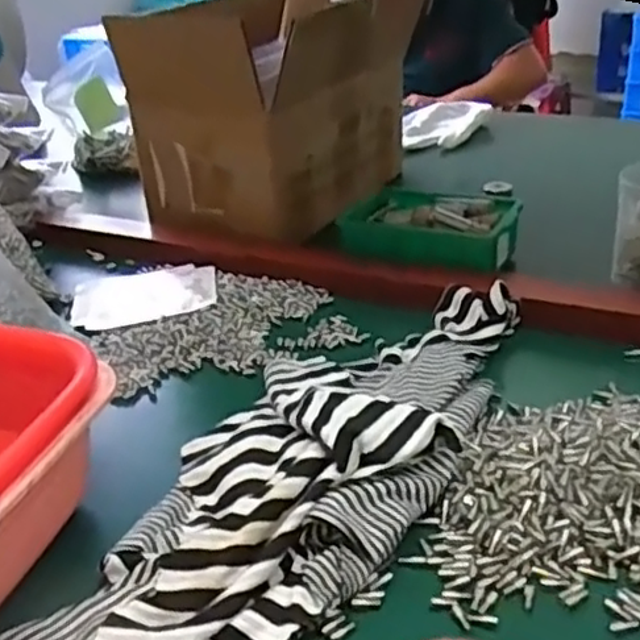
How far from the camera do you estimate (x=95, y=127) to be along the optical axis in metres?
1.032

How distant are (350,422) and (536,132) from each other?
0.799 metres

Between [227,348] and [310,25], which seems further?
[310,25]

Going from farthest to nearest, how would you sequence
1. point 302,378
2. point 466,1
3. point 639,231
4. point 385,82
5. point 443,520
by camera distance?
point 466,1 > point 385,82 > point 639,231 > point 302,378 > point 443,520

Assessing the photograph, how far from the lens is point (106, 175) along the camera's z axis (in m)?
1.023

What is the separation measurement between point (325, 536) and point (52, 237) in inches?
21.09

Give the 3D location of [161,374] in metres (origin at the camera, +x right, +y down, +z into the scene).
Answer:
(-0.116, 0.040, 0.588)

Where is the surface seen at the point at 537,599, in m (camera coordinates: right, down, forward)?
(0.103, 0.133, 0.385)

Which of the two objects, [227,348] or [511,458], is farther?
[227,348]

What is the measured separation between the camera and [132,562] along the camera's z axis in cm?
40.5

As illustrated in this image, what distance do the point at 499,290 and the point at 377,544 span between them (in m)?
0.255

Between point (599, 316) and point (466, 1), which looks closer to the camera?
point (599, 316)

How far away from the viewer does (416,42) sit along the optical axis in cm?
188.8

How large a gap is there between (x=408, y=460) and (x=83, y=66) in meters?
0.810

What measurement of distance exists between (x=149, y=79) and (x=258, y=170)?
13.8 cm

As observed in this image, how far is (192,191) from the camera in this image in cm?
78.4

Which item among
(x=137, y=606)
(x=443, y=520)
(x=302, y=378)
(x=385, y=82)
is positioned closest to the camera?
(x=137, y=606)

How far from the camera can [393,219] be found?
0.735 m

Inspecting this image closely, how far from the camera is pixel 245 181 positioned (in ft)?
2.451

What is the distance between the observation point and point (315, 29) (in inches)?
27.60

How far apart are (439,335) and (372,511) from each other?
7.42 inches

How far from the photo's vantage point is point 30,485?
0.369 m

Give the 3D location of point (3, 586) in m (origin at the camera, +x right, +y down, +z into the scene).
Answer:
(-0.151, 0.127, 0.385)
